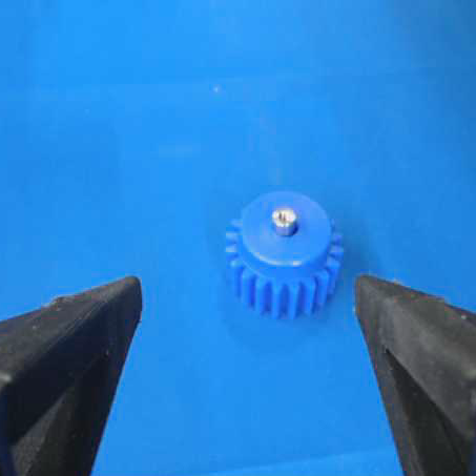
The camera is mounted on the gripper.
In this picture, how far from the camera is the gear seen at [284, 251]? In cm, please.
35 cm
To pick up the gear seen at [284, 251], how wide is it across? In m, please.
0.06 m
